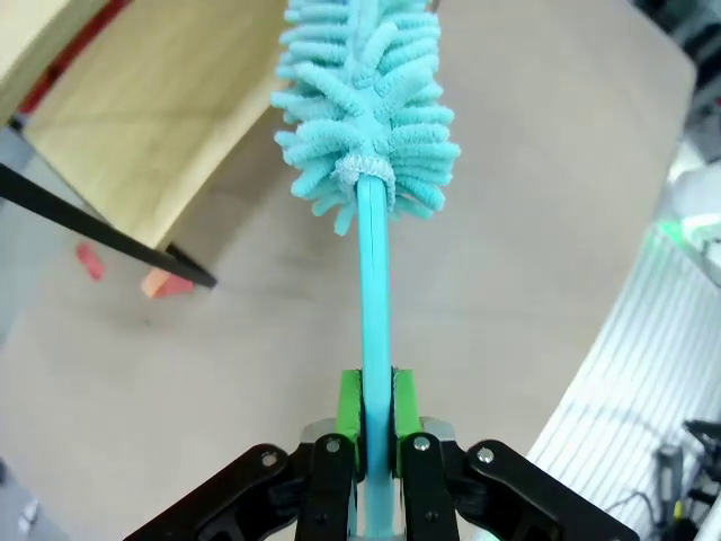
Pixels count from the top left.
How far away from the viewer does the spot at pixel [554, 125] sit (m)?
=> 0.466 m
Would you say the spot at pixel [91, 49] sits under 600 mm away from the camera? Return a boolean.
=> true
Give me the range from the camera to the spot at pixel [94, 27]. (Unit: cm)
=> 39.3 cm
